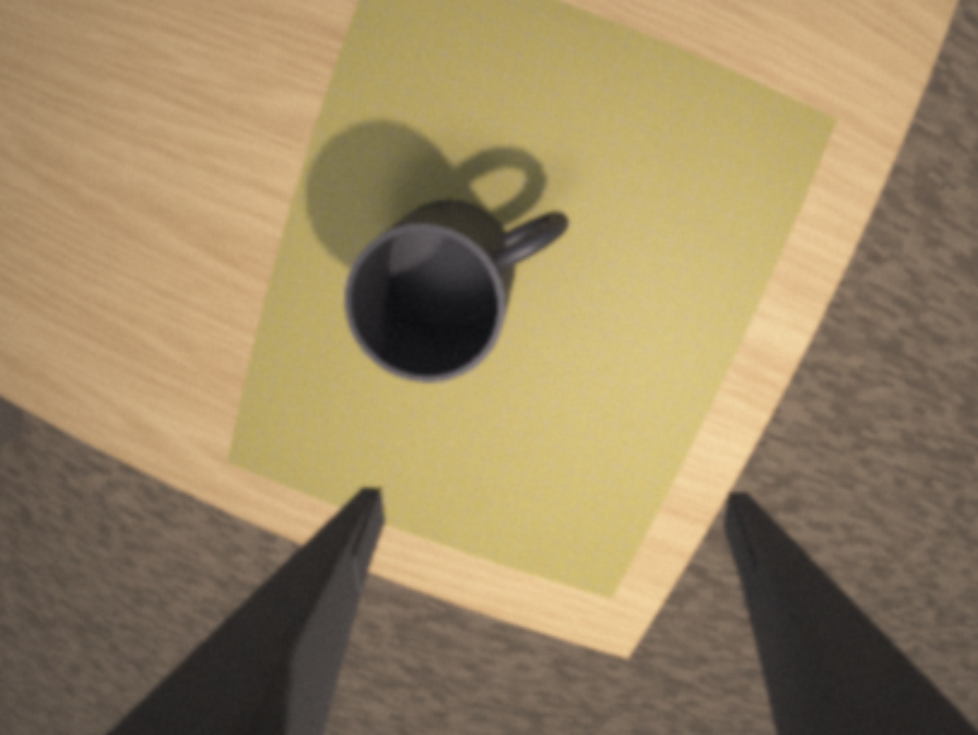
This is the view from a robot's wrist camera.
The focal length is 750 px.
**Which way must you shift to be aligned with the mug: left or right?**
left

**How far ahead along the tool axis is the mug from the TCP? A rough figure will do.**
0.28 m

**Is point <523, 579> left or right of the gripper, and by how much? A rough figure will do.**
left by 0.02 m

